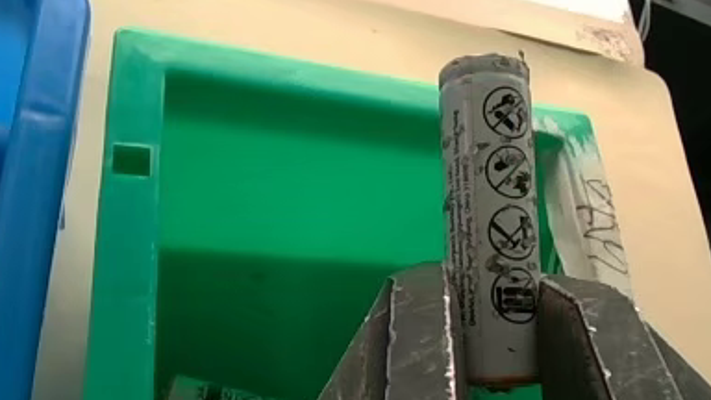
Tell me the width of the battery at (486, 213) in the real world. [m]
~0.013 metres.

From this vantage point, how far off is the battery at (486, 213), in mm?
~105 millimetres.

